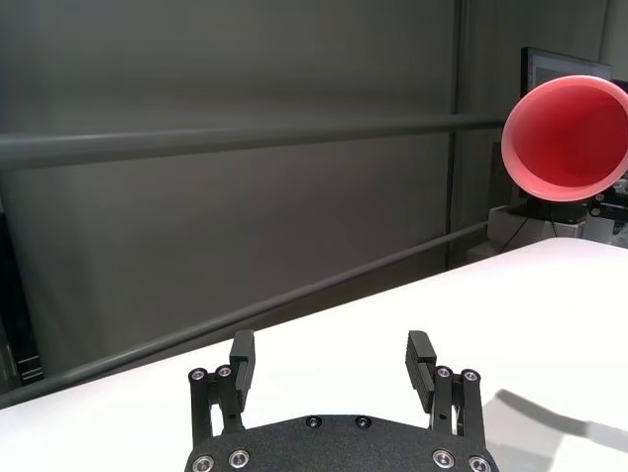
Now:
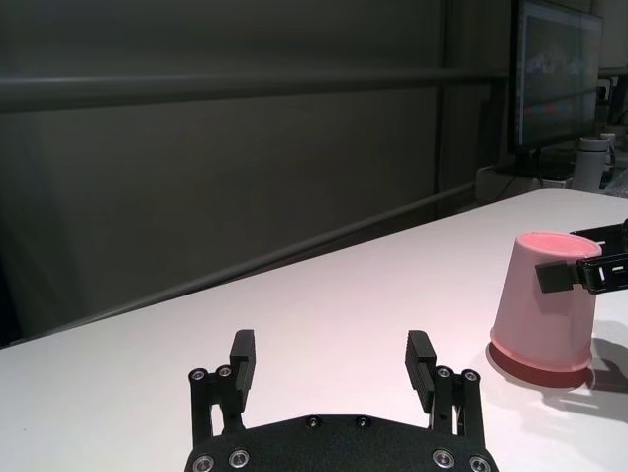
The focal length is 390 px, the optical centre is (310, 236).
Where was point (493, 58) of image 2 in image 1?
[504, 100]
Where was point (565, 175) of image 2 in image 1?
[577, 218]
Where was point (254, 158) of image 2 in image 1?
[269, 199]
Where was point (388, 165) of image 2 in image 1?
[400, 205]
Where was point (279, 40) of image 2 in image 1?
[296, 88]
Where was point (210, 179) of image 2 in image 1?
[226, 221]
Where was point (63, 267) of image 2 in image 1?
[82, 305]
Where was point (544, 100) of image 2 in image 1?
hidden
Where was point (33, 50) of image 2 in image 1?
[68, 102]
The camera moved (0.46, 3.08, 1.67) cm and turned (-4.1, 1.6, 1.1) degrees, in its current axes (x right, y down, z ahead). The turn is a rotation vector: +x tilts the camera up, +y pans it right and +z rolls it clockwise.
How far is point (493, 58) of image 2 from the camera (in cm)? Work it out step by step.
In image 1: (504, 100)
Lens distortion: small
Corrected for the turn = (504, 100) rotated by (4.1, -1.6, -1.1) degrees = (493, 66)
Disparity in y = 66 - 58 = 8 px, too small to triangulate
Depth by eye ≈ 155.9 cm
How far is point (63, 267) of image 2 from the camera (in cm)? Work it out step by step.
In image 1: (82, 305)
Lens distortion: small
Corrected for the turn = (82, 305) rotated by (4.1, -1.6, -1.1) degrees = (71, 282)
Disparity in y = 282 - 267 = 15 px
Pixels from centre = 282 - 236 = 46 px
Depth = (focal length · move down - pixels from centre · move ahead) / disparity = (390 · 3.08 - 46 · 1.67) / 15 = (1201.2 - 76.82) / 15 = 1124.38 / 15 = 75.0 cm
